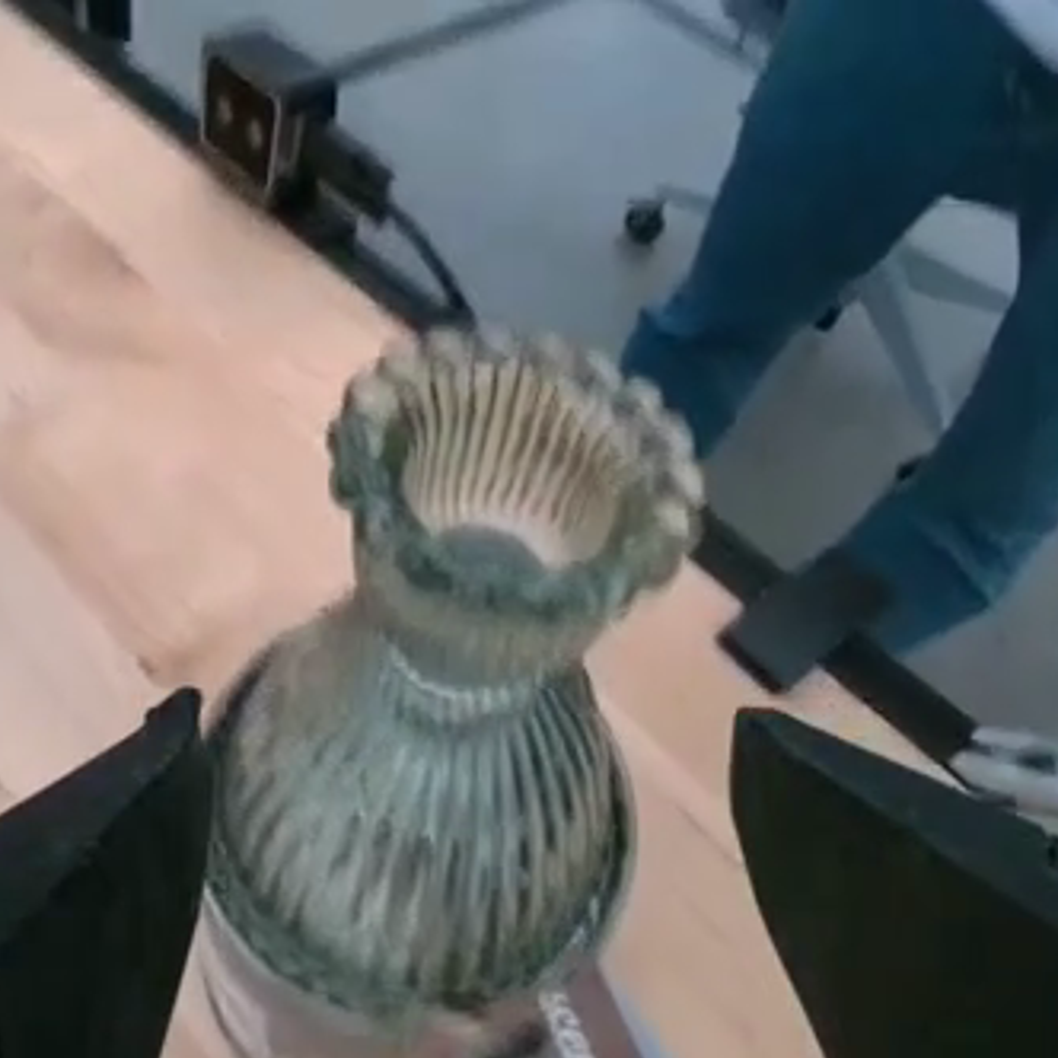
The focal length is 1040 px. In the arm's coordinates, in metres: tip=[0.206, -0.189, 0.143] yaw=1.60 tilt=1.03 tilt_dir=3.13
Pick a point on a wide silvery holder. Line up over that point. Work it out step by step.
Wide silvery holder: pixel (425, 801)
Where the gripper would land: (447, 882)
Error right in the image ≈ -0.003 m
Error up in the image ≈ 0.008 m
Image right, in the arm's axes = (cos(yaw), sin(yaw)) = (cos(1.60), sin(1.60)) = (-0.029, 1.000)
Image up, in the arm's axes = (-sin(yaw), cos(yaw)) = (-1.000, -0.029)
Move = error right × image right + error up × image up = -0.003 × (-0.029, 1.000) + 0.008 × (-1.000, -0.029) = (-0.008, -0.003) m
Goal = tip + move = (0.206, -0.189) + (-0.008, -0.003) = (0.198, -0.192) m
Distance to move = √((-0.008)² + (-0.003)²) = 0.009 m
Lined up before the move (within 0.02 m)? 0.009 < 0.02, so yes
